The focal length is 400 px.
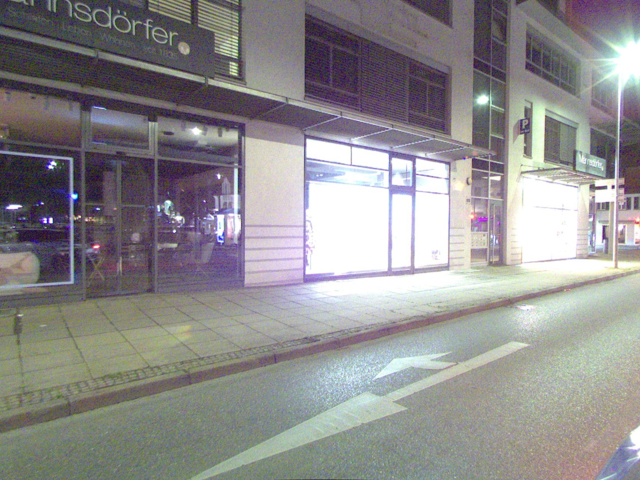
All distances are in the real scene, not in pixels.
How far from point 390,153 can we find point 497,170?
6136 mm

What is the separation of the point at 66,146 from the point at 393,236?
336 inches

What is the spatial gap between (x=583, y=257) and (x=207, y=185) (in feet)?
62.9

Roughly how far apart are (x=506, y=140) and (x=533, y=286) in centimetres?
800

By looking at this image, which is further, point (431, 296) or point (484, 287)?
point (484, 287)

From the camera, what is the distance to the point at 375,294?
27.6 feet

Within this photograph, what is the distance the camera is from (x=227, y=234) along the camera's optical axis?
11588 millimetres

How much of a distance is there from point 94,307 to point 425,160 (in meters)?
10.8

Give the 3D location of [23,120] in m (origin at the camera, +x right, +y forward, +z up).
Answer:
(-6.41, 8.64, 2.49)

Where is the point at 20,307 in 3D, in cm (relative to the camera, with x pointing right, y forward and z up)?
(-470, 629, -101)

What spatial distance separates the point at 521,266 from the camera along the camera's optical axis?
1471 cm

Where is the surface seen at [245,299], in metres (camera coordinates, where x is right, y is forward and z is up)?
(-1.39, 7.37, -1.06)

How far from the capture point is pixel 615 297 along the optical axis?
910cm

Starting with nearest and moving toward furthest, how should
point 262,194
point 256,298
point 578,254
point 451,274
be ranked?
point 256,298, point 262,194, point 451,274, point 578,254

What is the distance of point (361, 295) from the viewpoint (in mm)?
8202

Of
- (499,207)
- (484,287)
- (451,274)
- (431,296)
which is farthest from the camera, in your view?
(499,207)

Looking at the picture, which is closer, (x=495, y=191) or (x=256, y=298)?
(x=256, y=298)

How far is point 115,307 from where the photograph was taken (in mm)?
6362

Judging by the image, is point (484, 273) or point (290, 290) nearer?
point (290, 290)

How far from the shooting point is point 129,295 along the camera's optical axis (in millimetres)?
7273

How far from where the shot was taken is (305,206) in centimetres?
964

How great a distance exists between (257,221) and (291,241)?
3.32 ft

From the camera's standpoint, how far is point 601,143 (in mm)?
25955
